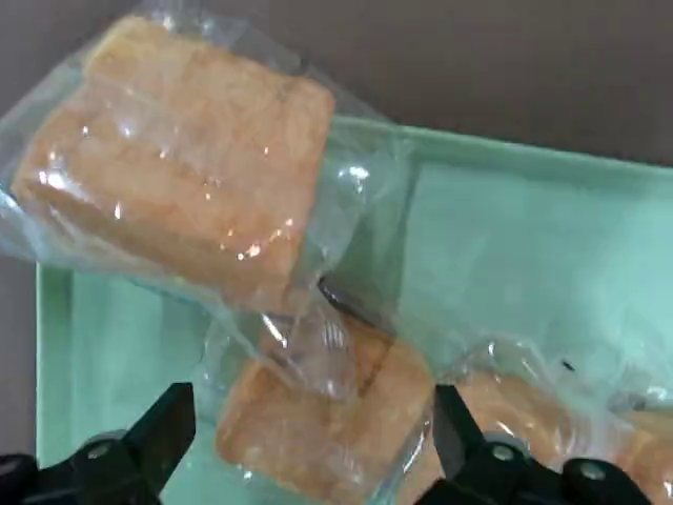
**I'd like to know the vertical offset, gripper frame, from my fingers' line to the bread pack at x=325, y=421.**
14 millimeters down.

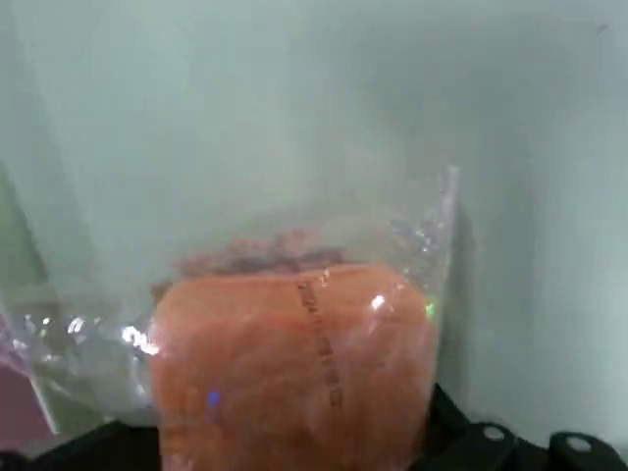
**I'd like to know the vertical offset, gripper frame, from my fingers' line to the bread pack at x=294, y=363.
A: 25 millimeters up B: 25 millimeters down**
A

